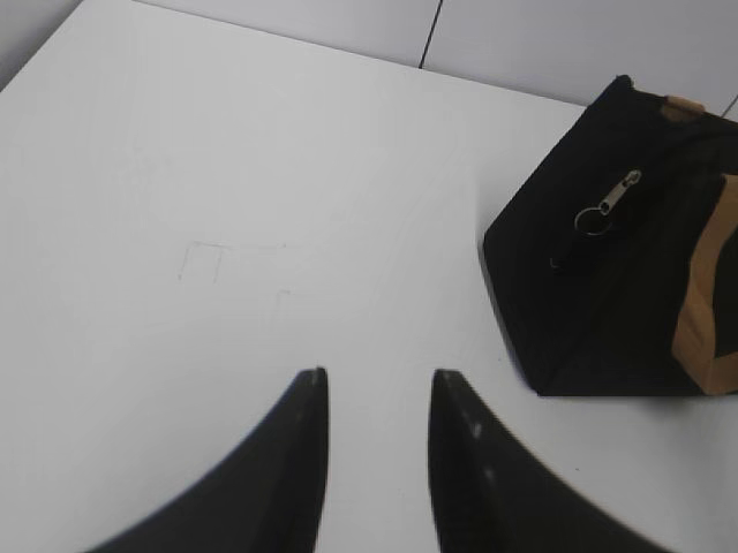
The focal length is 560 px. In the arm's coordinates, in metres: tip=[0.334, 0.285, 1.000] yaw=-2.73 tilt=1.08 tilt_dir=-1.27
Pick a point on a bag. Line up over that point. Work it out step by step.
Bag: at (611, 254)
Going straight down, the gripper lands: below the image
Error right in the image ≈ 0.147 m
Error up in the image ≈ 0.151 m
Image right, in the arm's axes = (cos(yaw), sin(yaw)) = (cos(-2.73), sin(-2.73)) = (-0.916, -0.400)
Image up, in the arm's axes = (-sin(yaw), cos(yaw)) = (0.400, -0.916)
Move = error right × image right + error up × image up = 0.147 × (-0.916, -0.400) + 0.151 × (0.400, -0.916) = (-0.074, -0.197) m
Target = tip + move = (0.334, 0.285) + (-0.074, -0.197) = (0.260, 0.088) m
Distance to move = √((-0.074)² + (-0.197)²) = 0.210 m
Lined up to begin with (within 0.02 m)? 0.210 ≥ 0.02, so no
